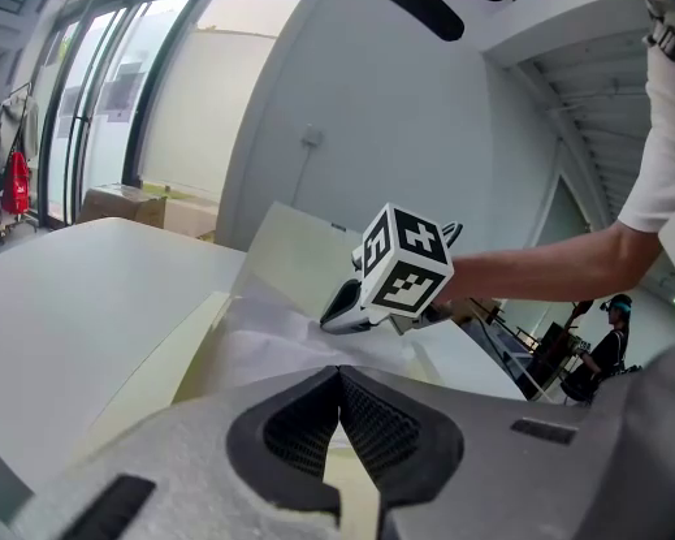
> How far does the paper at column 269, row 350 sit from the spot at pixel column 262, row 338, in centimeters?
1.9 cm.
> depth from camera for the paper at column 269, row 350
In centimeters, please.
23.5 cm.
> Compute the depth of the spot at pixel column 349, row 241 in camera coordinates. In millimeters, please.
436 mm.
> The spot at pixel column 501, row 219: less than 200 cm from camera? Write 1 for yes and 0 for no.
1
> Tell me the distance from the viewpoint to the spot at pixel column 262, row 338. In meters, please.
0.241 m.
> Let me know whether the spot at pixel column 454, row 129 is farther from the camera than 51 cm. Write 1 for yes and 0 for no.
1
